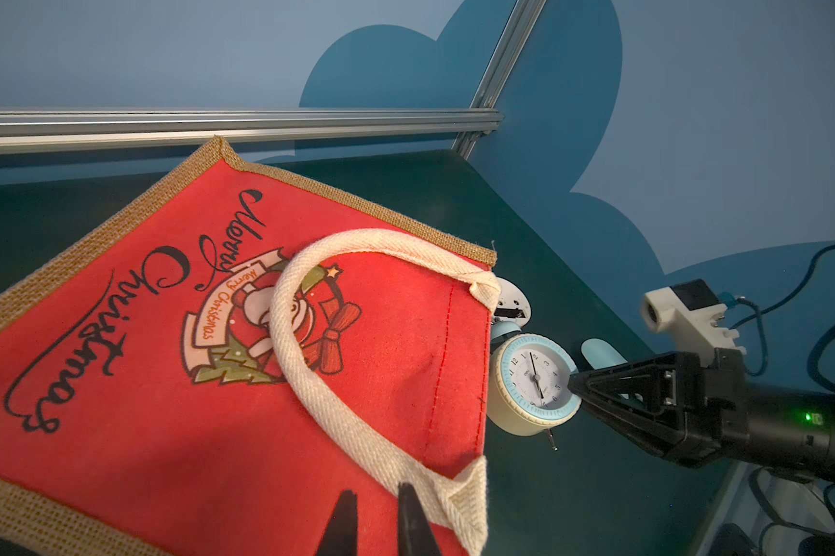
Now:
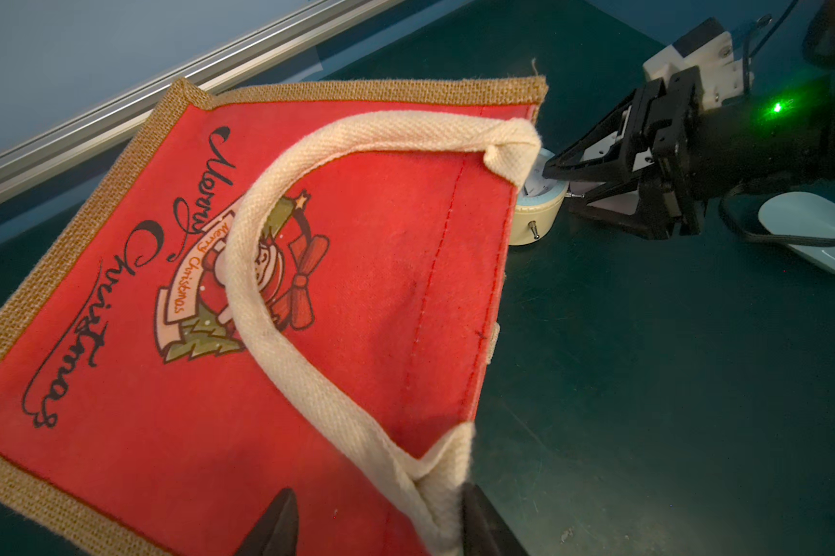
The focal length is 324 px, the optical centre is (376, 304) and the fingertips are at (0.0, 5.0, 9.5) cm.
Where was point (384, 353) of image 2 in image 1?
[407, 403]
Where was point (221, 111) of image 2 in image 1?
[252, 176]
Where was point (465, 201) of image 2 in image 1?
[458, 311]
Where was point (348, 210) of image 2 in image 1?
[376, 291]
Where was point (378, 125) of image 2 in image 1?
[406, 243]
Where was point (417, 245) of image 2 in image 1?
[432, 331]
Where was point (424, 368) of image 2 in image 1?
[443, 417]
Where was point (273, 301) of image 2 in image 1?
[302, 346]
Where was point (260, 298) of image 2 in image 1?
[296, 341]
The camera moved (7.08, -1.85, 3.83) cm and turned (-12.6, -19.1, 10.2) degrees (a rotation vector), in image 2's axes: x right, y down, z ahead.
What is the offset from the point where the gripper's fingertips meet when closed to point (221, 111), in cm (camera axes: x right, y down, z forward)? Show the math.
In image 1: (252, 176)
Lens distortion: small
Corrected for the turn = (252, 176) rotated by (12.6, 19.1, -10.2) degrees = (331, 116)
Parallax in x = 331 − 221 = 110 px
Pixels from centre = 331 − 376 = -45 px
Depth = (focal length × move right − pixels from centre × move ahead) ÷ parallax = (324 × 7.08 − (-45) × 3.83) ÷ 110 = (2293.92 − (-172.35)) ÷ 110 = 2466.27 ÷ 110 = 22.4 cm
Right of the camera ≈ -10.8 cm
Down from the camera ≈ -12.6 cm
Offset = (right, down, depth) − fingertips = (-10.8, -12.6, 22.4) − (0.0, 5.0, 9.5) = (-10.8, -17.6, 12.9) cm
Between the fingers? no
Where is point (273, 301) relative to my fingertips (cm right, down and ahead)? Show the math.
In image 1: (302, 346)
Lens distortion: small
Corrected for the turn = (302, 346) rotated by (12.6, 19.1, -10.2) degrees = (413, 277)
Parallax in x = 413 − 273 = 140 px
Pixels from centre = 413 − 376 = 37 px
Depth = (focal length × move right − pixels from centre × move ahead) ÷ parallax = (324 × 7.08 − 37 × 3.83) ÷ 140 = (2293.92 − 141.71) ÷ 140 = 2152.21 ÷ 140 = 15.4 cm
Right of the camera = (x − centre x) × depth ÷ focal length = (273 − 376) × 15.4 ÷ 324 = -4.9 cm
Down from the camera = (y − centre y) × depth ÷ focal length = (301 − 304) × 15.4 ÷ 324 = -0.1 cm
Offset = (right, down, depth) − fingertips = (-4.9, -0.1, 15.4) − (0.0, 5.0, 9.5) = (-4.9, -5.1, 5.9) cm
Between the fingers? no
